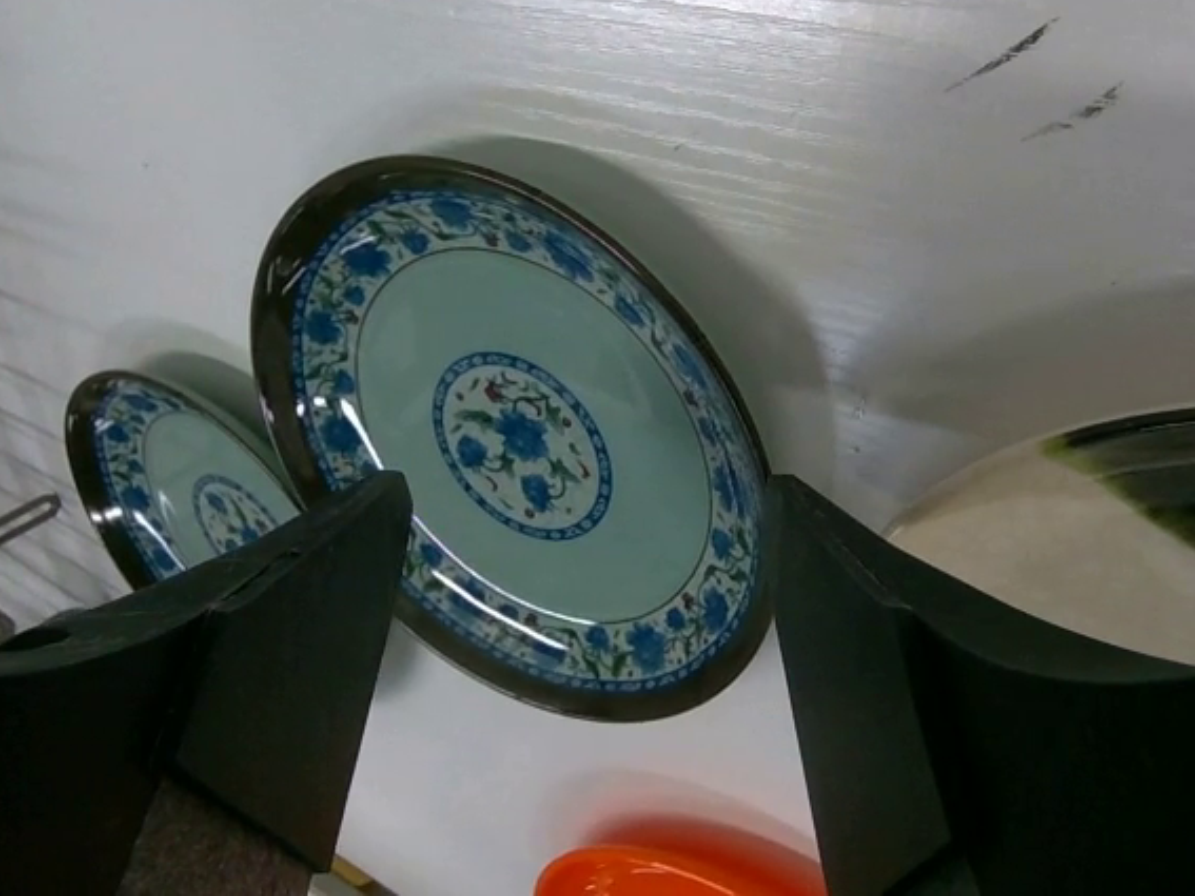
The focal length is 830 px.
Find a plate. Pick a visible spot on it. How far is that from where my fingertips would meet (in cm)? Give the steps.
Where the fingertips would meet: at (582, 490), depth ≈ 14.9 cm
Plate: at (454, 336), depth ≈ 20.0 cm
Ahead = object depth - fingertip depth = 20.0 - 14.9 = 5.1 cm
Right of the fingertips ≈ -3.3 cm
Down from the fingertips ≈ -3.1 cm
Straight-line distance = sqrt(ahead^2 + right^2 + down^2) = sqrt(5.1^2 + (-3.3)^2 + (-3.1)^2) = 6.8 cm
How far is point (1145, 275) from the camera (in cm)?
12.4
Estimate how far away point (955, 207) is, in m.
0.13
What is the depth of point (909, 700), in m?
0.07
